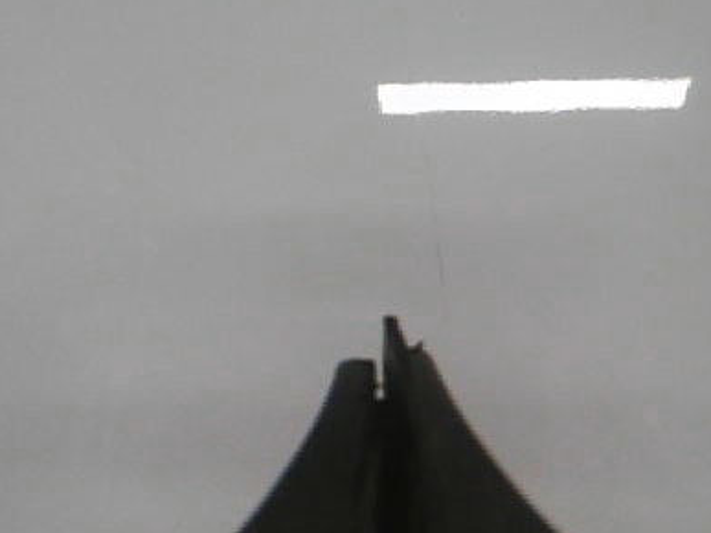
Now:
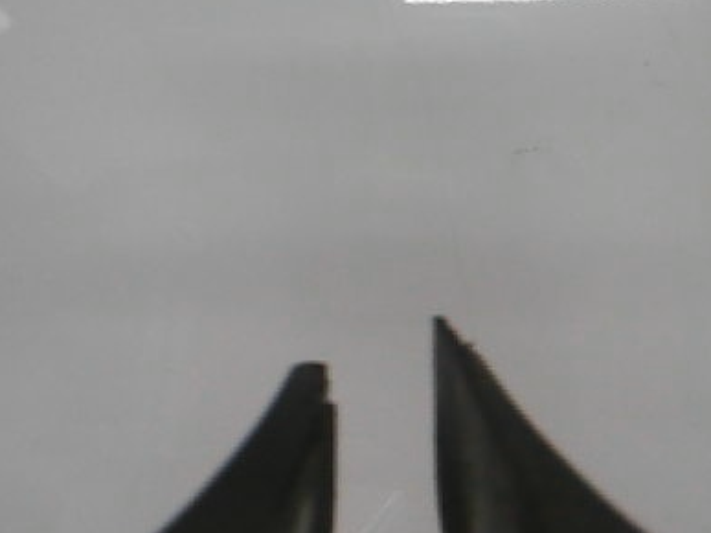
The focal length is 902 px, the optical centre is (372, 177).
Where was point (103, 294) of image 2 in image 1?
[13, 158]
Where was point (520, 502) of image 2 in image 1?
on the gripper
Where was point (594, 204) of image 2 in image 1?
[557, 43]
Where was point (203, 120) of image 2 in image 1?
out of view
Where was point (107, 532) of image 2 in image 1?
out of view
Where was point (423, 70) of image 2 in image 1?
out of view
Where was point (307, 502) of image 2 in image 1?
on the gripper
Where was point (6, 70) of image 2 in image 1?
out of view
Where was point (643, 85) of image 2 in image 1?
out of view
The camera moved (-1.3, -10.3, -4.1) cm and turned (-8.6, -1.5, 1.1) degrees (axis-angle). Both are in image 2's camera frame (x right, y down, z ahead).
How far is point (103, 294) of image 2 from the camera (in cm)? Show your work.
In image 1: (13, 158)
Lens distortion: small
Without the rotation = (13, 158) rotated by (8.6, 1.5, -1.1) degrees = (34, 29)
Parallax in y = 29 - 294 = -265 px
Pixels from centre = 29 - 177 = -148 px
Depth = (focal length · move down - pixels from centre · move ahead) / parallax = (902 · (-10.3) - (-148) · (-4.1)) / (-265) = (-9290.6 - 606.8) / (-265) = -9897.4 / (-265) = 37.3 cm
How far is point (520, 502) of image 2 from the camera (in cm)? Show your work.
In image 1: it moves with the camera, so can't triangulate
Estimated depth ≈ 7.8 cm
